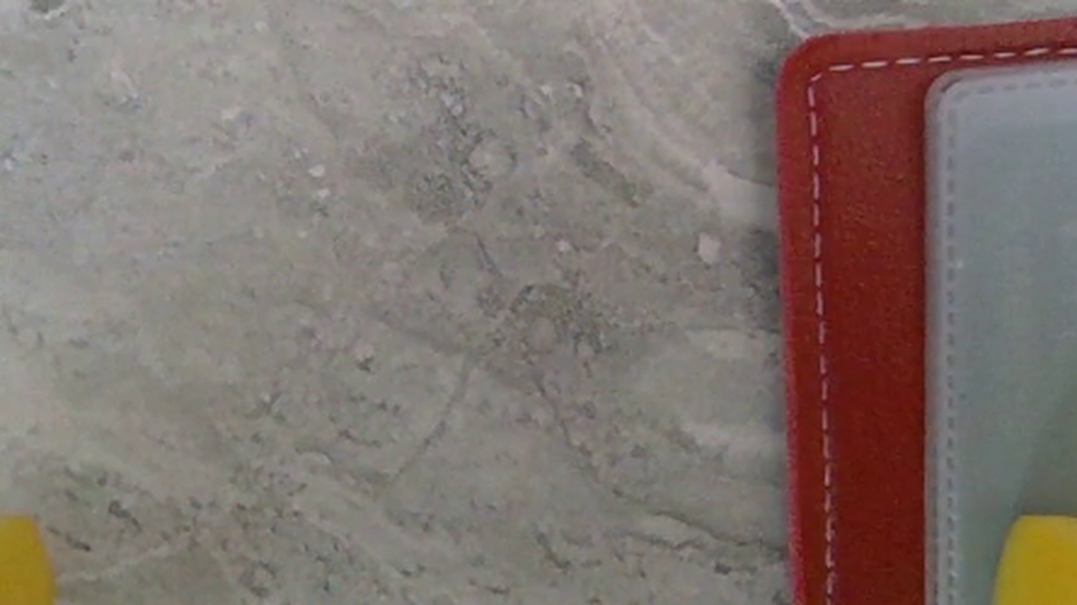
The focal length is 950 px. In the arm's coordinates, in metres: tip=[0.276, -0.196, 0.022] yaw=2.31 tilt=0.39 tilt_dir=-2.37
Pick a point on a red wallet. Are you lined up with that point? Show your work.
Red wallet: at (853, 90)
Spot straight below the gripper: (522, 536)
Gap right in the image ≈ 0.033 m
Gap up in the image ≈ 0.047 m
Image right, in the arm's axes = (cos(yaw), sin(yaw)) = (cos(2.31), sin(2.31)) = (-0.674, 0.739)
Image up, in the arm's axes = (-sin(yaw), cos(yaw)) = (-0.739, -0.674)
Move = gap right × image right + gap up × image up = 0.033 × (-0.674, 0.739) + 0.047 × (-0.739, -0.674) = (-0.057, -0.007) m
Goal = tip + move = (0.276, -0.196) + (-0.057, -0.007) = (0.219, -0.203) m
Length of the move = √((-0.057)² + (-0.007)²) = 0.057 m
Lined up (within 0.02 m)? 0.057 ≥ 0.02, so no
